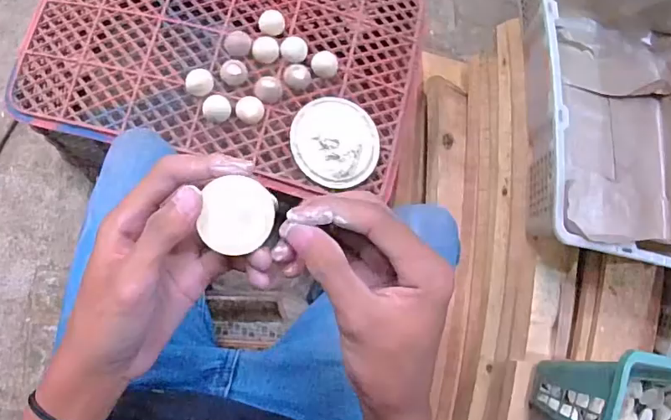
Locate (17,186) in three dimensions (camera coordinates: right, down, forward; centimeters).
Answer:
(-63.6, -6.9, 91.3)

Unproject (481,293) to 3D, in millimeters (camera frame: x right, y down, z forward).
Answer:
(267, 137, 901)

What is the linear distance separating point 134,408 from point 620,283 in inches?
29.77

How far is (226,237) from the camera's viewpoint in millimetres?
248

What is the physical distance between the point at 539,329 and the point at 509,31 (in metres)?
0.514

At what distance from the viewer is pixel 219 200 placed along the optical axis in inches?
9.63

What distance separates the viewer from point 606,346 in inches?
29.74

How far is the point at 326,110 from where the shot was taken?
0.721 meters

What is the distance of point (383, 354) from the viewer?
0.242 metres

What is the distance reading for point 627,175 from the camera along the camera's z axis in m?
0.778

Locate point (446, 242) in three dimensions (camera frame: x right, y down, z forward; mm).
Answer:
(130, 34, 593)

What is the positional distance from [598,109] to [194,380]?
29.98 inches

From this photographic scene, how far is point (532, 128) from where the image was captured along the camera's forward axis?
0.779 metres

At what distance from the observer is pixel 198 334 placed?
0.498m

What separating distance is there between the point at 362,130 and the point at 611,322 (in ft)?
1.666

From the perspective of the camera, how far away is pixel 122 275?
0.736ft
